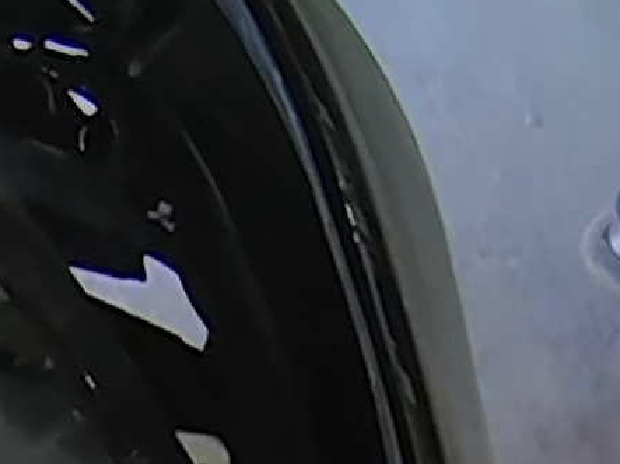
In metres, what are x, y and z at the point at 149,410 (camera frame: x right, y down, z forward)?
(-0.044, 0.048, 0.303)

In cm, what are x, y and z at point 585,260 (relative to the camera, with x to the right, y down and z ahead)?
(24.8, 2.6, 101.5)

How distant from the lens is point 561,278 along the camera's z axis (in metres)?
1.014

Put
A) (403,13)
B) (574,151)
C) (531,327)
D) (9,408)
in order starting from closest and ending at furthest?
(9,408) → (531,327) → (574,151) → (403,13)

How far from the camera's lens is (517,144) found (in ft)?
3.612

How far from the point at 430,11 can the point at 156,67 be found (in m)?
0.856

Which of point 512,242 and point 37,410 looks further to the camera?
point 512,242

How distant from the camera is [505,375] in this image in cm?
96.9

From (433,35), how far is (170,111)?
83.5 centimetres

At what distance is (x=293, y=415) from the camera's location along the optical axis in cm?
36.3

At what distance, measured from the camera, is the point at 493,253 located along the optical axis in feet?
3.413

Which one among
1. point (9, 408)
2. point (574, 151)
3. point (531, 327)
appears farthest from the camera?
point (574, 151)

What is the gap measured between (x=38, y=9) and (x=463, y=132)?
77.5 cm

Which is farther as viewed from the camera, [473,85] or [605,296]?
[473,85]

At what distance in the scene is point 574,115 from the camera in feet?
3.657

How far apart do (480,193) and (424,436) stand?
766mm

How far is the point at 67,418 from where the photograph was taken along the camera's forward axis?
0.274 m

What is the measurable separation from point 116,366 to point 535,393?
0.705m

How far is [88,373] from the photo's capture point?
0.295 meters

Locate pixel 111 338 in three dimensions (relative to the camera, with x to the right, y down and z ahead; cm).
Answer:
(-5.4, 2.9, 30.5)

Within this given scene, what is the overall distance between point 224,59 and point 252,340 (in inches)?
3.92

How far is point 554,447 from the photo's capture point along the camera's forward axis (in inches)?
36.25

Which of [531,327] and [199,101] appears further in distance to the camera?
[531,327]
